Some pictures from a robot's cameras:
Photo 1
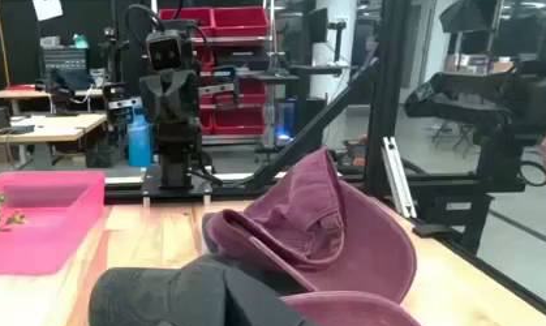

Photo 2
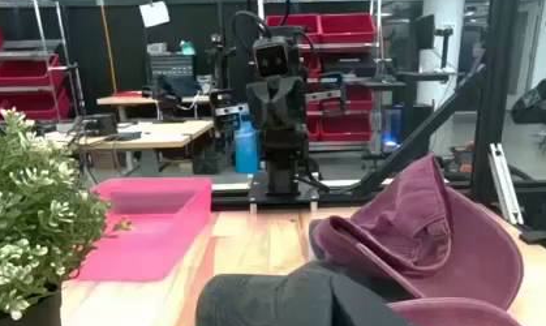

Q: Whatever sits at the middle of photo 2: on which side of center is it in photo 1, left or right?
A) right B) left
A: B)
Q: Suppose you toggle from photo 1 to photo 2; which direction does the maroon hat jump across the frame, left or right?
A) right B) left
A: A)
